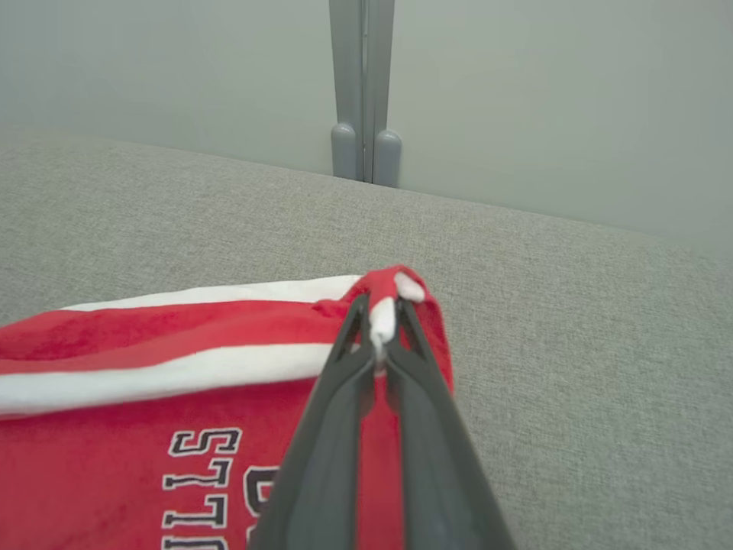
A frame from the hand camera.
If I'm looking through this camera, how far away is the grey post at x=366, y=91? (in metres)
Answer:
The distance from the camera to the grey post at x=366, y=91 is 0.512 m.
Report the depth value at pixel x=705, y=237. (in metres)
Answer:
Pixel x=705, y=237 appears at a camera distance of 0.535 m.
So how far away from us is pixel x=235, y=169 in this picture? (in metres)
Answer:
Pixel x=235, y=169 lies at roughly 0.305 m from the camera.
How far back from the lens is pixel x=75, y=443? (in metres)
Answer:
Pixel x=75, y=443 sits 0.154 m from the camera.
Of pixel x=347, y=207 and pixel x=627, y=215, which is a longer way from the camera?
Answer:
Of pixel x=347, y=207 and pixel x=627, y=215, the more remote from the camera is pixel x=627, y=215.
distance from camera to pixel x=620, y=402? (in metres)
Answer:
The distance between the lens and pixel x=620, y=402 is 0.194 m.
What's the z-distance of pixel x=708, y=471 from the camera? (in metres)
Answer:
From the viewpoint of this photo, pixel x=708, y=471 is 0.176 m away.
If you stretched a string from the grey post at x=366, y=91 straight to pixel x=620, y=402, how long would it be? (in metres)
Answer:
The 3D distance between the grey post at x=366, y=91 and pixel x=620, y=402 comes to 0.468 m.
